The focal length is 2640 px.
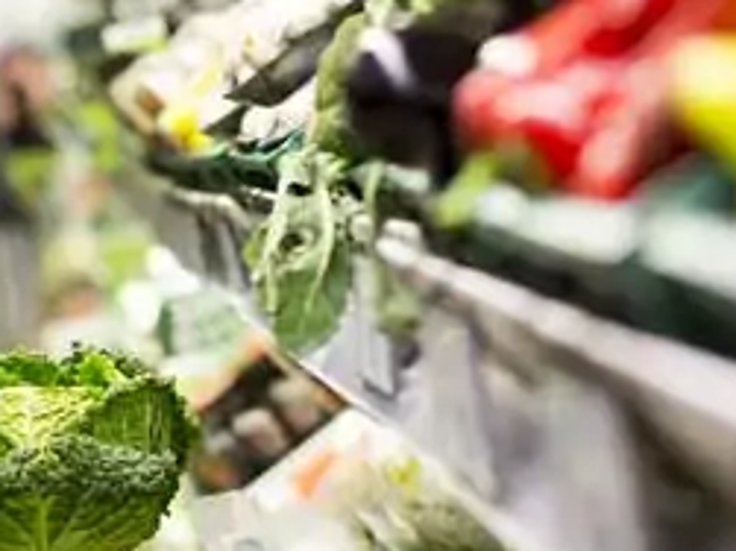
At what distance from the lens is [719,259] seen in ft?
3.08

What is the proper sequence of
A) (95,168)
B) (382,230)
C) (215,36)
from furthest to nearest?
(95,168)
(215,36)
(382,230)

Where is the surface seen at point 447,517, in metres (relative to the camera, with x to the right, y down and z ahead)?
(0.08, 0.24, 2.59)

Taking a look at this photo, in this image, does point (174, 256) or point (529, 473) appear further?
point (174, 256)

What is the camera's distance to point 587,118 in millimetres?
1250

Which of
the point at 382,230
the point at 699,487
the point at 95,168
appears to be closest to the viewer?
the point at 699,487

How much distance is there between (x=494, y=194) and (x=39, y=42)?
6373 mm

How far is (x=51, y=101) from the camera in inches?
281

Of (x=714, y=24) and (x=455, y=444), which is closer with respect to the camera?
(x=714, y=24)

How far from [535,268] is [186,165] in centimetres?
185

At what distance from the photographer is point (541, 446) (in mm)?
1345

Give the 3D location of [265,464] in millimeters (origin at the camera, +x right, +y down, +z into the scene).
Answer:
(-135, 248, 3472)

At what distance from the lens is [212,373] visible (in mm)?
3792

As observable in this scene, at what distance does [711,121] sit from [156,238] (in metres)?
3.10

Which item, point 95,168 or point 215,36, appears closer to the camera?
point 215,36

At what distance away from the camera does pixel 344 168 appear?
187cm

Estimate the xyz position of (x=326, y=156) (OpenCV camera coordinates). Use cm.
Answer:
(-3, -9, 192)

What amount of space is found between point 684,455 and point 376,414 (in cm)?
82

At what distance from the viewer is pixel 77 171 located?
6.48m

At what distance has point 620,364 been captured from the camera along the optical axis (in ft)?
3.55

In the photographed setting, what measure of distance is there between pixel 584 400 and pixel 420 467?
1.55m

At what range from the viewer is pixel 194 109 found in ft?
10.7

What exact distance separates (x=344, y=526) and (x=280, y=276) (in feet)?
3.24
